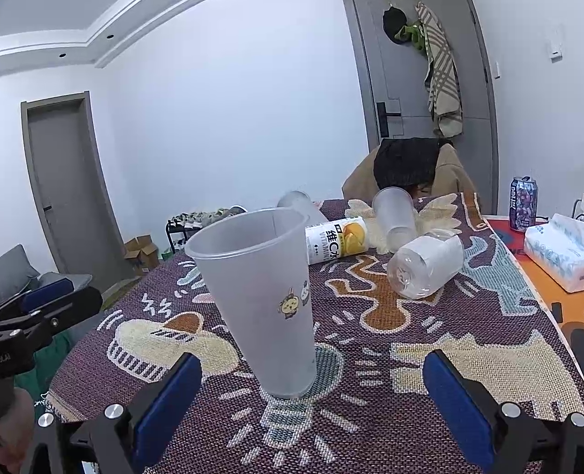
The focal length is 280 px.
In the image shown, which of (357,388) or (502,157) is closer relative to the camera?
(357,388)

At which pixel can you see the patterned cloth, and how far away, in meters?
(357, 439), 0.167 meters

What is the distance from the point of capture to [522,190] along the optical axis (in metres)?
0.42

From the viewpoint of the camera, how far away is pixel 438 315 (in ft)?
0.92

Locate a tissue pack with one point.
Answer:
[562, 251]

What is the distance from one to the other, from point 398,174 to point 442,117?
76.9 centimetres

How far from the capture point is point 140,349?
1.037ft

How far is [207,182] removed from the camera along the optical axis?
219.2cm

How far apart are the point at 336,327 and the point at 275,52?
1976 mm

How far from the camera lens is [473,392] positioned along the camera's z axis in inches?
2.59

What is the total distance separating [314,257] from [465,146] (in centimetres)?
166.8

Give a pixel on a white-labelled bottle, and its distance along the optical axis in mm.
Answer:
(428, 267), 293 mm

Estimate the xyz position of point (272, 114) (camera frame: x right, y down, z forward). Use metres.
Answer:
(-0.144, -0.873, 1.854)

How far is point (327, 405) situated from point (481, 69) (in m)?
2.06

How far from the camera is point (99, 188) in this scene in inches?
92.06

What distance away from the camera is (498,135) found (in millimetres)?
1399

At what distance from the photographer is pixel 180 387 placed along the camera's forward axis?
8.8 centimetres

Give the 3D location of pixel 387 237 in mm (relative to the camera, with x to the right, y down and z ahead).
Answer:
(155, -1, 439)

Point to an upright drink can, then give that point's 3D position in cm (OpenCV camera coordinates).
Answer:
(523, 203), at (46.4, -8.6, 42.5)

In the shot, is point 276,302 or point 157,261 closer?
point 276,302

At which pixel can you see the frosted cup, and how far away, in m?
[260, 296], 0.171 m

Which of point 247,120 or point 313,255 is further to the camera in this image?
point 247,120
